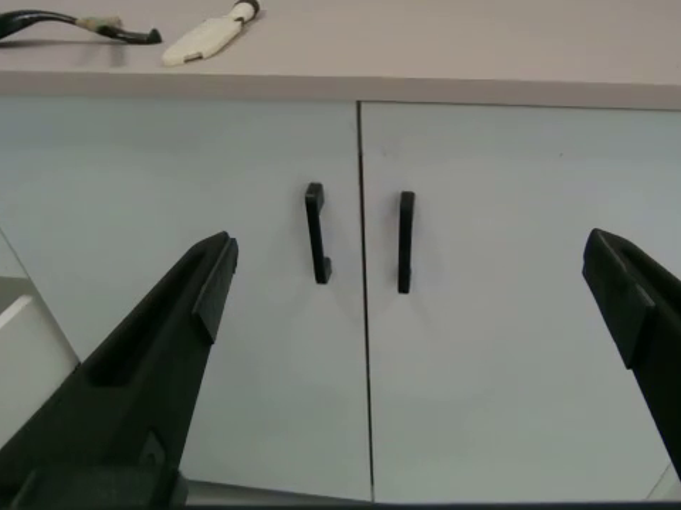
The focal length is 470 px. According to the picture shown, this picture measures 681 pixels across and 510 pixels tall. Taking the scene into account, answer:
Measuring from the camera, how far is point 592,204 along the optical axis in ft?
1.251

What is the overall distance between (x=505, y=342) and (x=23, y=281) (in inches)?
23.06

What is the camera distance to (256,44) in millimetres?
445

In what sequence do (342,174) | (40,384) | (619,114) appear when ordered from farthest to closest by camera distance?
(40,384) → (342,174) → (619,114)

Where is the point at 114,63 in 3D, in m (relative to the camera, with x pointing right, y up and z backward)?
(-0.190, 0.162, -0.404)

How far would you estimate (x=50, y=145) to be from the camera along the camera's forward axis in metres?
0.437

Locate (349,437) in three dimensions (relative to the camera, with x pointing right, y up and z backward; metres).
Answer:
(0.014, -0.268, -0.677)

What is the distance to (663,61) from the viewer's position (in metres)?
0.353

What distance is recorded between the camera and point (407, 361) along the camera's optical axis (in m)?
0.548

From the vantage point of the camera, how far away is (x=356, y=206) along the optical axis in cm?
42.3

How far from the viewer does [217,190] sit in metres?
0.436

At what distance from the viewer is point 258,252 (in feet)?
1.561

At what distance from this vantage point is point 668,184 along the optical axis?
358 mm

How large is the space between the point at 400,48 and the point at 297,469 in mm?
654

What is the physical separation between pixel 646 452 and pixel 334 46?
64.7 centimetres

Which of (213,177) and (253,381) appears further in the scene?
(253,381)

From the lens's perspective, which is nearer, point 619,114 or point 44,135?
point 619,114

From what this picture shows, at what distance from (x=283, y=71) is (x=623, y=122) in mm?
264

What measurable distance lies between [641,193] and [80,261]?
1.852 ft

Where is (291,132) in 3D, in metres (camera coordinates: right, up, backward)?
(-0.040, 0.101, -0.387)

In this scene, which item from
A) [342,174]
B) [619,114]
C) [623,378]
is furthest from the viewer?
[623,378]

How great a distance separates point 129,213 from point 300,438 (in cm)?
41.6

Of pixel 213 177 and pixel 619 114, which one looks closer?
pixel 619 114
